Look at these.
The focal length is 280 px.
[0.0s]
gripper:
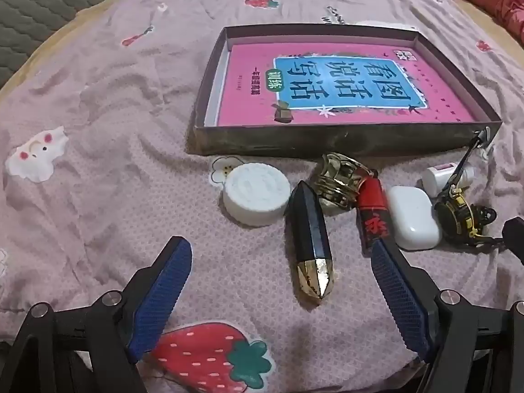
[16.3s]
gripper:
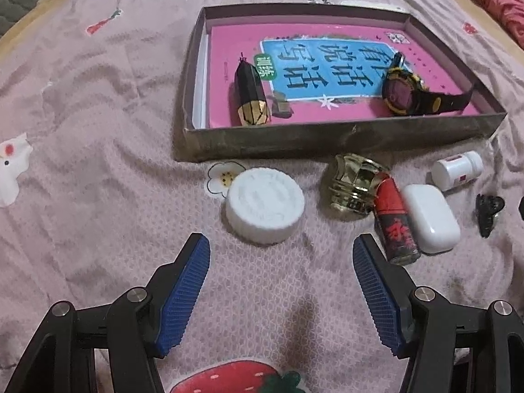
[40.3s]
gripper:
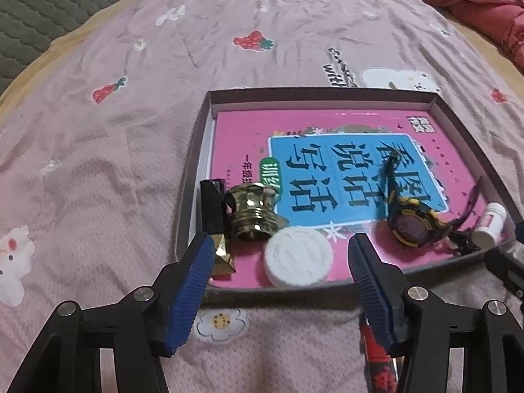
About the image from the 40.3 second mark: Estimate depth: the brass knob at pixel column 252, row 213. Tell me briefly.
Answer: Maybe 19.7 cm.
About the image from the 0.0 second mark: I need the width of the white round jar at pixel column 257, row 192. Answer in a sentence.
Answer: My estimate is 4.8 cm.
